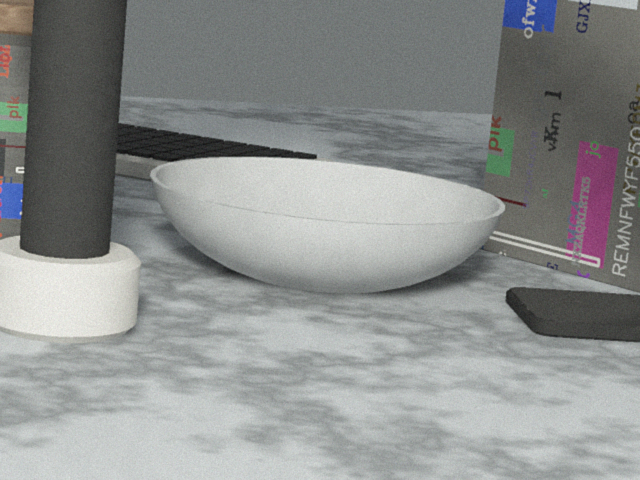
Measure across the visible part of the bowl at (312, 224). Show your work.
Real span ≈ 16.6 cm
Endpoints: (163, 211), (485, 241)
Apparent span = √((485 - 163)² + (241 - 211)²) = 323 px
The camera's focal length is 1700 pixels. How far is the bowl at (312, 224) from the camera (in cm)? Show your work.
Depth = focal length × real span / apparent span = 1700 × 16.6 / 323 = 87.4 cm
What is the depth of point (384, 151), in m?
1.392
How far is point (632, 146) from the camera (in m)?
0.940
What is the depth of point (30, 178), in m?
0.736
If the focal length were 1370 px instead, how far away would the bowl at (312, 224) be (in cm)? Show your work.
Depth = focal length × real span / apparent span = 1370 × 16.6 / 323 = 70.4 cm
